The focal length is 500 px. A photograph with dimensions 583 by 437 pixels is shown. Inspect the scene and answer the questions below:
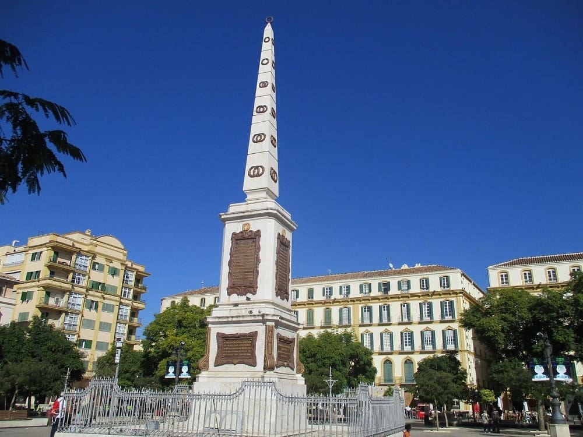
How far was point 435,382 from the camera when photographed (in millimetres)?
33656

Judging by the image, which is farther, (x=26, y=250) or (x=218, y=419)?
(x=26, y=250)

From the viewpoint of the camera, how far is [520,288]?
5322 centimetres

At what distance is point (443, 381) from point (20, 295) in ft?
122

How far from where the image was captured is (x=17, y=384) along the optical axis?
95.3 ft

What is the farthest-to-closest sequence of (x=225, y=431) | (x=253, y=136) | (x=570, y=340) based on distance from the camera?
(x=570, y=340) > (x=253, y=136) > (x=225, y=431)

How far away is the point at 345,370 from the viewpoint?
41.2m

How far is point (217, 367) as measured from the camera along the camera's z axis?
1345 cm

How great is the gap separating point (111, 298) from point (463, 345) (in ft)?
117

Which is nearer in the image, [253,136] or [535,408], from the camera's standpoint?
[253,136]

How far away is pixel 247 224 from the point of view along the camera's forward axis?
49.0ft

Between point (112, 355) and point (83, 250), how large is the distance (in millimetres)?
11672

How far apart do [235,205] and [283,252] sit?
2096mm

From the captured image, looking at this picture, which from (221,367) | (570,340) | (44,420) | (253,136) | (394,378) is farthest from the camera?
(394,378)

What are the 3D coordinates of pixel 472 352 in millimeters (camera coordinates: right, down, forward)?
(18714, 13892, 51375)

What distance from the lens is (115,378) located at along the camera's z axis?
539 inches

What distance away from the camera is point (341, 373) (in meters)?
40.2

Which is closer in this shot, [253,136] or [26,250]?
[253,136]

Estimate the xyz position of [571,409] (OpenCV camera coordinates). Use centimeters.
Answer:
(2976, 2039, 5291)

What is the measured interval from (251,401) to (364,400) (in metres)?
2.84

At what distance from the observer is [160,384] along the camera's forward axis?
112 ft

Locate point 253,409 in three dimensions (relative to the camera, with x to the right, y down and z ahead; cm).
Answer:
(-79, 401, 1043)

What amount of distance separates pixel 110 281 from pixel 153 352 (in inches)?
684
